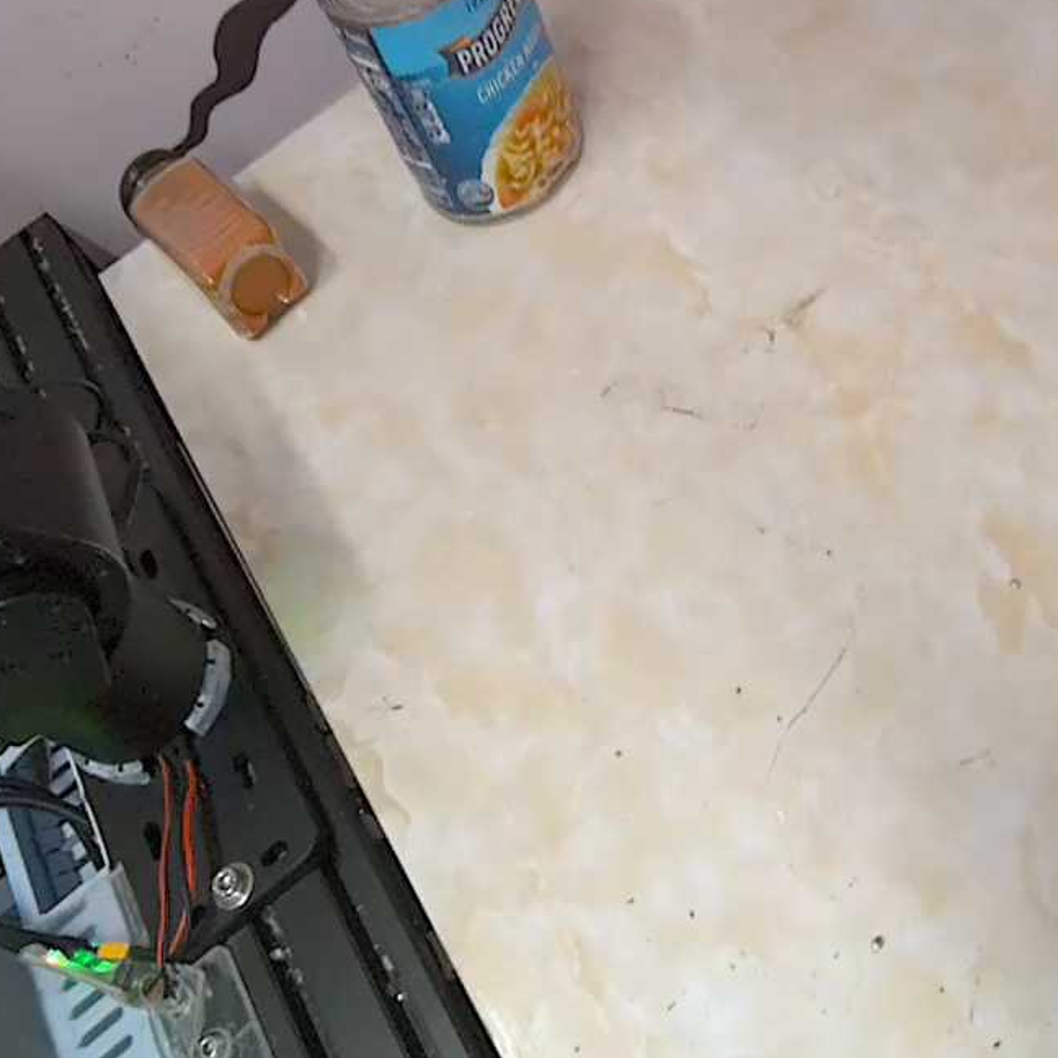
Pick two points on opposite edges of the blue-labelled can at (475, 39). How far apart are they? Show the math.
Real span ≈ 8.1 cm
Edge pixels: (361, 81), (543, 15)
Apparent span = sqrt((543 - 361)^2 + (81 - 15)^2) = 194 px
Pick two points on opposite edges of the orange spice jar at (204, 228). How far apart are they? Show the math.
Real span ≈ 10.9 cm
Edge pixels: (137, 158), (285, 312)
Apparent span = sqrt((285 - 137)^2 + (312 - 158)^2) = 214 px
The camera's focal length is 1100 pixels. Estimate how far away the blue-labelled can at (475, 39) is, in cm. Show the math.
Distance = focal length * real span / apparent span = 1100 * 8.1 / 194 = 45.9 cm
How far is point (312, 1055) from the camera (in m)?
0.373
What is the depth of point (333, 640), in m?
0.446
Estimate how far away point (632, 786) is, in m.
0.387
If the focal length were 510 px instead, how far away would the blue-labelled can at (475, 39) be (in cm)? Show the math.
Distance = focal length * real span / apparent span = 510 * 8.1 / 194 = 21.3 cm
